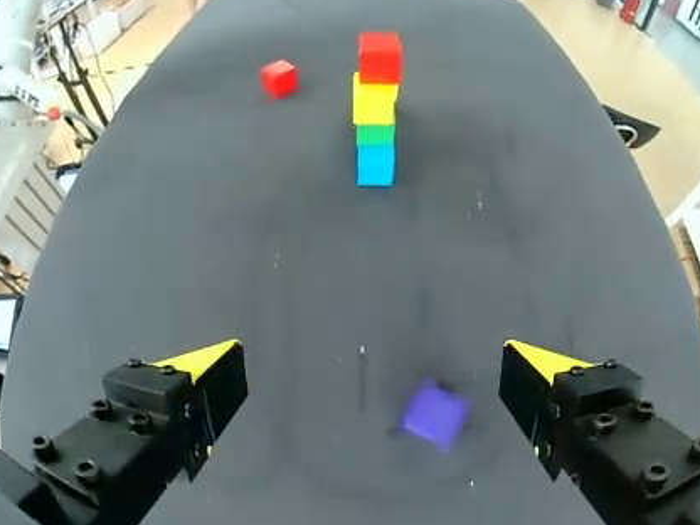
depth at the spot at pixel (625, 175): 0.30 m
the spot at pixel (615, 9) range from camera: 2.48 m
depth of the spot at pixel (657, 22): 2.11 m
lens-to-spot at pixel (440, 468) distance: 0.20 m
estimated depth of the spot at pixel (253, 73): 0.40 m
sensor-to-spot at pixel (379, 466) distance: 0.20 m
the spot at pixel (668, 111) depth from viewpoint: 1.57 m
